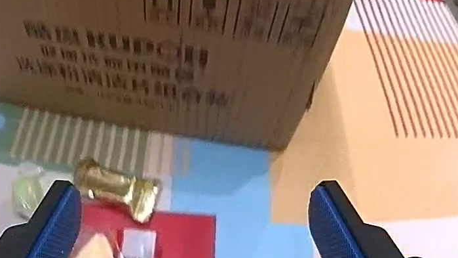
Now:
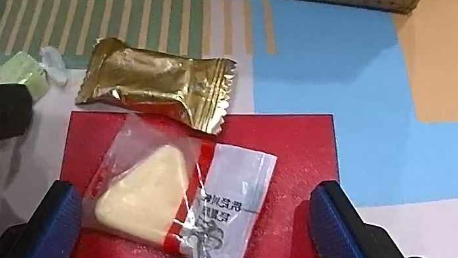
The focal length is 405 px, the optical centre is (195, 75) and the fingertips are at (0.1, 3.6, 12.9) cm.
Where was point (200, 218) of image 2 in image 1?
out of view
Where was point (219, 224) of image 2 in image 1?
out of view
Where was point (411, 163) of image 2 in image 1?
[263, 246]
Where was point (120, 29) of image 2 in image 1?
[95, 150]
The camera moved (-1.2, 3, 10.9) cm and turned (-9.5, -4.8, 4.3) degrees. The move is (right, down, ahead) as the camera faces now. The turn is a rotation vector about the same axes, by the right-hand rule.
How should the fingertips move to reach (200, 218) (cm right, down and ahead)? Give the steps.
In image 1: out of view, so can't triangulate
Depth ≈ 11.6 cm
Right of the camera ≈ 0.1 cm
Down from the camera ≈ 4.3 cm
Offset = (right, down, depth) − fingertips = (0.1, 4.3, 11.6) − (0.1, 3.6, 12.9) = (0.0, 0.7, -1.3) cm
Would closing now pinch that exact spot? yes
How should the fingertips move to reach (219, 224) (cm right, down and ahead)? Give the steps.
In image 1: out of view, so can't triangulate
Depth ≈ 11.5 cm
Right of the camera ≈ 0.7 cm
Down from the camera ≈ 4.4 cm
Offset = (right, down, depth) − fingertips = (0.7, 4.4, 11.5) − (0.1, 3.6, 12.9) = (0.6, 0.8, -1.4) cm
Would closing now pinch that exact spot? yes
